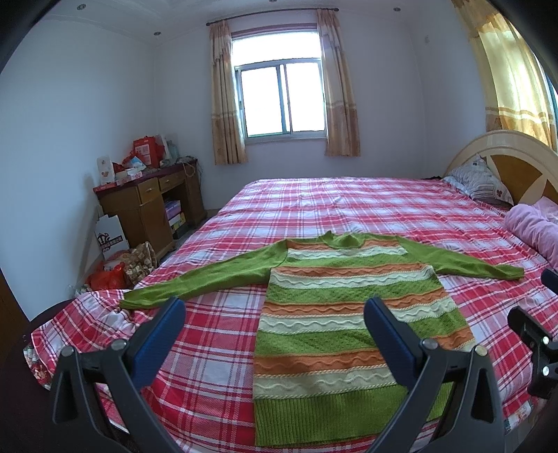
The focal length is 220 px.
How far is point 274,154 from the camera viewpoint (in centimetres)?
215.9

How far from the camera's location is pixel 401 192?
3.329 ft

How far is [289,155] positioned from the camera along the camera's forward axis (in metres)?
2.141

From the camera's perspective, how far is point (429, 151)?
1.762 meters

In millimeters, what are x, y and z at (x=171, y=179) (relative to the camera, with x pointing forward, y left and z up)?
(1813, 967, 551)

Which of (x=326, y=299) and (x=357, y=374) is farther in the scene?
(x=326, y=299)

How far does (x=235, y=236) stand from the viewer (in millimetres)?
667

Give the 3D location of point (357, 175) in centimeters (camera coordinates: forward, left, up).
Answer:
(209.5, -90.2, 66.6)

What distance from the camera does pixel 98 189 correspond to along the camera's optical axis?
4.361 feet

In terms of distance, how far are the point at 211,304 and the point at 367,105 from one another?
2315 millimetres

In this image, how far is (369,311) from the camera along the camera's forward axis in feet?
0.322

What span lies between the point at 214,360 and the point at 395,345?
231mm

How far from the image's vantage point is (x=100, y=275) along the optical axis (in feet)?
3.993

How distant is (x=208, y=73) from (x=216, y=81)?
0.233m

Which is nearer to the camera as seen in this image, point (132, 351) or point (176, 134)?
point (132, 351)

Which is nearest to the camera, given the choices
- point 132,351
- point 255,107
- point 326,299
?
point 132,351

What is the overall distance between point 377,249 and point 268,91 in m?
2.189

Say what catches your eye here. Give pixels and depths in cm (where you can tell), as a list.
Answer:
- rolled pink blanket [534,230]
- patterned pillow [478,178]
- cluttered wooden desk [150,199]: 152.2 cm
- small knit sweater [335,314]: 28.0 cm
- red plaid bed [314,202]: 93.0 cm
